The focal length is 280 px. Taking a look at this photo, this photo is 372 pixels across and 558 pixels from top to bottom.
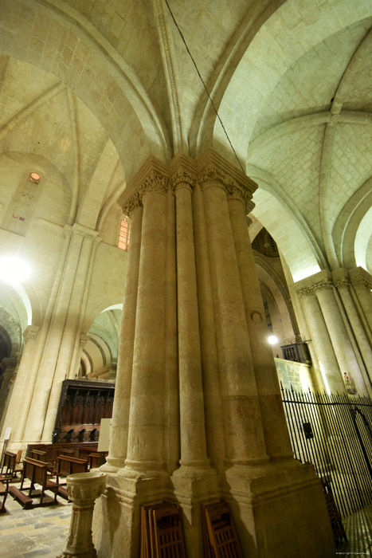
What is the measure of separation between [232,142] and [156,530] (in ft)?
20.5

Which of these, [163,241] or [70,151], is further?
[70,151]

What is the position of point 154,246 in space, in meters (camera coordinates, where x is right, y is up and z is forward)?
(-0.49, 0.50, 4.40)

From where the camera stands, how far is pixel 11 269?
1039cm

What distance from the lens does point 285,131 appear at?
8398mm

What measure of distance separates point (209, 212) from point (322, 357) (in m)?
7.64

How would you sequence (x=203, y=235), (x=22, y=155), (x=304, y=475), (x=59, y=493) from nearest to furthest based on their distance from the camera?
1. (x=304, y=475)
2. (x=203, y=235)
3. (x=59, y=493)
4. (x=22, y=155)

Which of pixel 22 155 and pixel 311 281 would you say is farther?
pixel 22 155

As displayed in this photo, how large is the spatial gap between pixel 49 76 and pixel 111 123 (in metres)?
7.44

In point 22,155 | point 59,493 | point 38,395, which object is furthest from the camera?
point 22,155

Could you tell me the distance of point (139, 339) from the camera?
375cm

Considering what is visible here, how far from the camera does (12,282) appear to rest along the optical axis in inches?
433

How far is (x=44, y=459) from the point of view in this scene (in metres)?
6.68

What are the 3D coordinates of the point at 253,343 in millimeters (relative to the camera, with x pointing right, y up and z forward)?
(938, -900, 3902)

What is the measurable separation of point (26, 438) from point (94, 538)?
7.03 meters

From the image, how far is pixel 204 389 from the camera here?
357cm

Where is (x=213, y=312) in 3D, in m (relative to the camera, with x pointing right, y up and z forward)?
(0.38, -0.47, 3.94)

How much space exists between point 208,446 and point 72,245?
10712mm

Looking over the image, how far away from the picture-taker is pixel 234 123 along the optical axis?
596cm

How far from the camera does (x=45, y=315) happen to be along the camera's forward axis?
34.6ft

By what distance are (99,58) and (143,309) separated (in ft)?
17.6

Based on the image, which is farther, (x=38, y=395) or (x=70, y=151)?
(x=70, y=151)

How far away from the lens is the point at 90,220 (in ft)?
42.0
